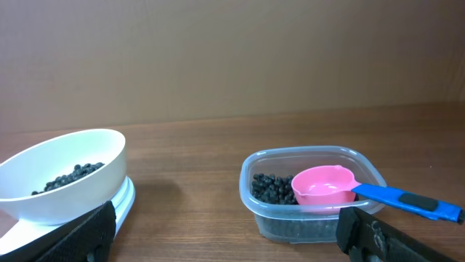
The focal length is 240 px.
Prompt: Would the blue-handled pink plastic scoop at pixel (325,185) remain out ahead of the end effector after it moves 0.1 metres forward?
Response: Yes

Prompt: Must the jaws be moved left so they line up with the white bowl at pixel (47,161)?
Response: Yes

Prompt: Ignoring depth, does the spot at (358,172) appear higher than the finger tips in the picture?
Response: Yes

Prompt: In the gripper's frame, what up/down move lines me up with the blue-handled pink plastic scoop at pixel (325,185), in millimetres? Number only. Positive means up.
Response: -113

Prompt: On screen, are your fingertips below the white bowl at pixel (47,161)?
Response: Yes

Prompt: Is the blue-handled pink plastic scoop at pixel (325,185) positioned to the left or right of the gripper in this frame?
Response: right

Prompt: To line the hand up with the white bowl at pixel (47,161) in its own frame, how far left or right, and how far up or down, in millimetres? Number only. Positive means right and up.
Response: -289, -125

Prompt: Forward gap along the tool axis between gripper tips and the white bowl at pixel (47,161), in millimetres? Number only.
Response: 240

